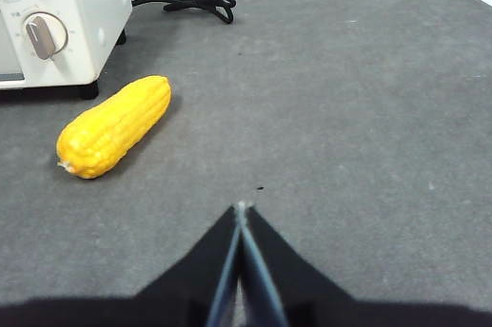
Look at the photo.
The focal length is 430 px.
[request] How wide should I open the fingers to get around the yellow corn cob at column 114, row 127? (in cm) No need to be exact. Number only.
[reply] 4
